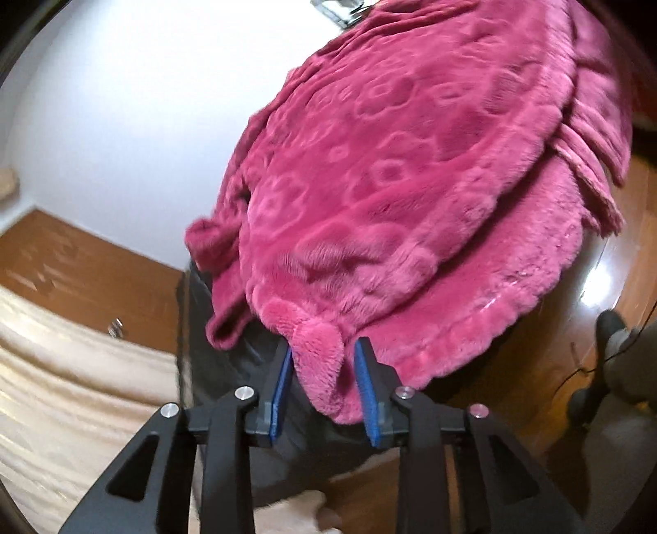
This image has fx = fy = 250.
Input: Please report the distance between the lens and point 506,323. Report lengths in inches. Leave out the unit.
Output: 3.1
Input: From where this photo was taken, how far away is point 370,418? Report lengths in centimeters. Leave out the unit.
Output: 7.1
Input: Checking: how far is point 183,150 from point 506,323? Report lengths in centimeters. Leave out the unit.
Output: 184.3
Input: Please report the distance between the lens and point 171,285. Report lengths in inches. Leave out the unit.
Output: 60.3
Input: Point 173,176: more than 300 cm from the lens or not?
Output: nope
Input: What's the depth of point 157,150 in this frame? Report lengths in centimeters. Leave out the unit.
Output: 126.0
